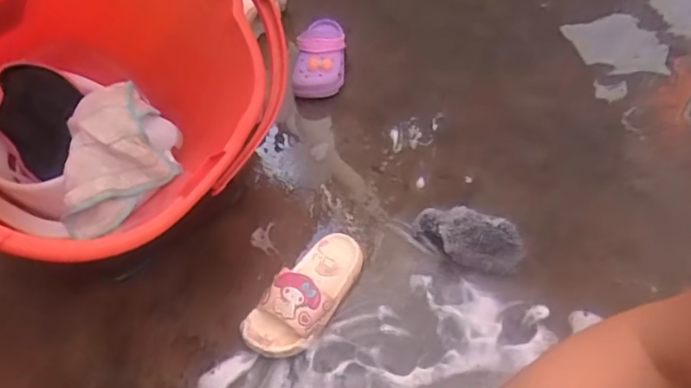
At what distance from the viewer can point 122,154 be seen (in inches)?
24.91

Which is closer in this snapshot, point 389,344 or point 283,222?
point 389,344

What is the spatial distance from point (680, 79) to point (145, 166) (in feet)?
2.66

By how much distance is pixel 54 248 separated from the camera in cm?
50.0

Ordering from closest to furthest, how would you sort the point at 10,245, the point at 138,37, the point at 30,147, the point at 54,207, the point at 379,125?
the point at 10,245
the point at 54,207
the point at 30,147
the point at 138,37
the point at 379,125

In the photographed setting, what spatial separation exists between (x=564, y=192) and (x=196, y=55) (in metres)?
0.56

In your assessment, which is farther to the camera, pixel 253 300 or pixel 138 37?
pixel 138 37

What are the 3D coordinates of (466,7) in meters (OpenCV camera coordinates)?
(0.226, -0.350, 1.025)

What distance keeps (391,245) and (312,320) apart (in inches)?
6.17

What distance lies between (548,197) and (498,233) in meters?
0.10

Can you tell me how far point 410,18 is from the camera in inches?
41.74

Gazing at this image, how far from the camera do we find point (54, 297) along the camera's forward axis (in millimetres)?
699

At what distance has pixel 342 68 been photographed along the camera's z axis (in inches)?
35.36

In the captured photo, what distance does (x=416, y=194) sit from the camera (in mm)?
767

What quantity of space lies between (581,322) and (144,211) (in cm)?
52.8

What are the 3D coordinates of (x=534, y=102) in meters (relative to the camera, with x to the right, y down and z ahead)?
(0.285, -0.138, 0.824)

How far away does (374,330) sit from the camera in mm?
658

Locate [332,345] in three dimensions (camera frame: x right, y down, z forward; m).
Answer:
(-0.016, 0.181, 0.650)

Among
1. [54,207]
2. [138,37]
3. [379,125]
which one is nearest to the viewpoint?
[54,207]

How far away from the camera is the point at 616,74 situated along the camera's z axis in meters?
0.87

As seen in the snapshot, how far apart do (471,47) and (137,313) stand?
647 millimetres

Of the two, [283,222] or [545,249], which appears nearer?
[545,249]

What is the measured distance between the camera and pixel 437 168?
2.592 ft
